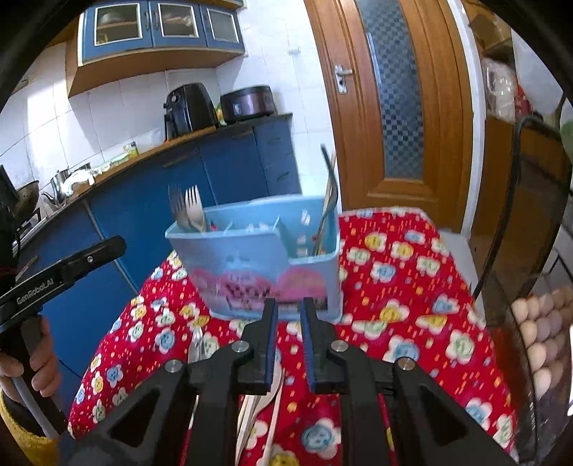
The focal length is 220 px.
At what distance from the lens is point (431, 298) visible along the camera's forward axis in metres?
0.242

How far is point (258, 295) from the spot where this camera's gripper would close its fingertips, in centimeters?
11.7

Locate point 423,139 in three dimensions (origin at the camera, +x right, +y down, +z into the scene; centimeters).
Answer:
(77.8, -62.7, 96.3)

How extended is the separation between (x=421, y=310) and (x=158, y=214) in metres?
0.749

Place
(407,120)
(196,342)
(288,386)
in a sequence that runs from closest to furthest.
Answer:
(288,386) → (196,342) → (407,120)

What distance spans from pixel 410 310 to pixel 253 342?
23.3 cm

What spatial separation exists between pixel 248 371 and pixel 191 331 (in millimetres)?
238

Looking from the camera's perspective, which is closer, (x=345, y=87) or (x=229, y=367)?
(x=229, y=367)

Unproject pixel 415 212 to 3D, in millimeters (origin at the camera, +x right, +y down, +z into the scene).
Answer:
(268, -76, 398)

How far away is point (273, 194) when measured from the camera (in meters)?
1.247

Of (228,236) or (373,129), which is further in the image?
(373,129)

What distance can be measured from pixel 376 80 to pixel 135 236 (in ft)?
4.437

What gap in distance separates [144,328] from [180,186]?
568mm

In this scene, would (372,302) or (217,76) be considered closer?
(372,302)

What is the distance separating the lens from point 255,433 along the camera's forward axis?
0.502ft

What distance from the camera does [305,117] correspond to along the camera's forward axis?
1.218 m

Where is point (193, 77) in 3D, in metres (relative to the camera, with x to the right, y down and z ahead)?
(-0.639, -1.174, 1.060)

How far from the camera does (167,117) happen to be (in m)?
0.803

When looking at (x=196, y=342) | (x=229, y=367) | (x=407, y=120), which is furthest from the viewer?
(x=407, y=120)

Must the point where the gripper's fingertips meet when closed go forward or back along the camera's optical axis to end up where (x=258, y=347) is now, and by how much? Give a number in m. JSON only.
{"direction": "back", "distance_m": 0.050}

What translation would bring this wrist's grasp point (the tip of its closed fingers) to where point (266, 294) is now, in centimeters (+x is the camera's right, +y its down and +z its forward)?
(-2.4, 1.3, 10.7)

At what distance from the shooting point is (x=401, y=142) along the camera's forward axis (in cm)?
104.1

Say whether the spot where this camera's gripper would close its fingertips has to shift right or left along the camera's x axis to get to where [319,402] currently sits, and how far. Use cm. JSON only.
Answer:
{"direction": "right", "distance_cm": 3.0}

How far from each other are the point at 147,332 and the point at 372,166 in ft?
4.427

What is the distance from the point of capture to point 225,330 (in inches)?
10.03

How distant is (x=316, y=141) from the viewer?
4.238 feet

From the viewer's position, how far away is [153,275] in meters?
0.425
